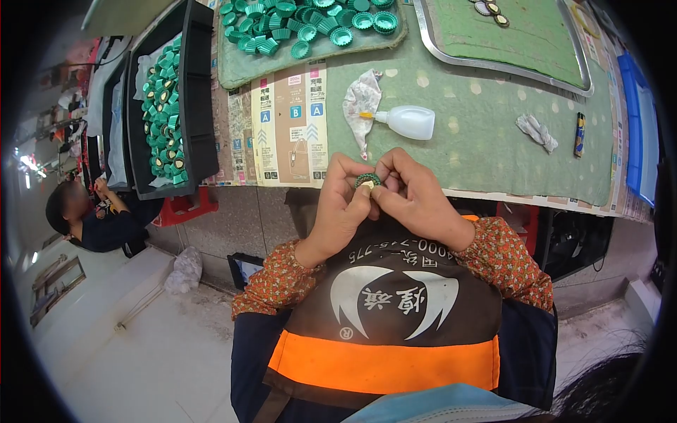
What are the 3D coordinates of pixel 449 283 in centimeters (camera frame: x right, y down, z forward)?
(13.3, 8.7, 23.1)

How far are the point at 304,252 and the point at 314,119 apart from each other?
0.649 ft

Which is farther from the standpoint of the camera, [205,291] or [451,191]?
[205,291]

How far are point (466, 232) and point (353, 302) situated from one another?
16.2cm

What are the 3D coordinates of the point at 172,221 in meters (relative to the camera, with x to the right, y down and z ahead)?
(-1.017, 0.058, 1.020)

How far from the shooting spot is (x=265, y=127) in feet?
1.10

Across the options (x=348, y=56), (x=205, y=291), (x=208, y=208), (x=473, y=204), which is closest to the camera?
(x=348, y=56)

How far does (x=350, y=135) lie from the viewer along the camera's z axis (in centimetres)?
30.7

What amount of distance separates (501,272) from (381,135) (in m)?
0.27

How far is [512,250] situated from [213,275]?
214.9cm

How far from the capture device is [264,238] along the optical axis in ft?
4.65

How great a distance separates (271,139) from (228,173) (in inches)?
5.03

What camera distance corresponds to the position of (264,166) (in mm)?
363

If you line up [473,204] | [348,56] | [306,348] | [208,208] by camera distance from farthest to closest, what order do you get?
1. [208,208]
2. [473,204]
3. [348,56]
4. [306,348]

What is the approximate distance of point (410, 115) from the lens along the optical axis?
250 mm

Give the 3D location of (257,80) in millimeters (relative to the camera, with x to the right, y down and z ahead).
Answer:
(-145, -231, 310)

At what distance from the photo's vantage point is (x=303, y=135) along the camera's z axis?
324 mm

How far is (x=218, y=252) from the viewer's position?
162.4 centimetres

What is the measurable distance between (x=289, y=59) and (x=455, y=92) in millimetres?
259

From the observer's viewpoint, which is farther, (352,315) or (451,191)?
(451,191)

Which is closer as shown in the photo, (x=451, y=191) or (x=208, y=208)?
(x=451, y=191)

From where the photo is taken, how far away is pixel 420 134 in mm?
261

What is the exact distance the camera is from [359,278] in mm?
283
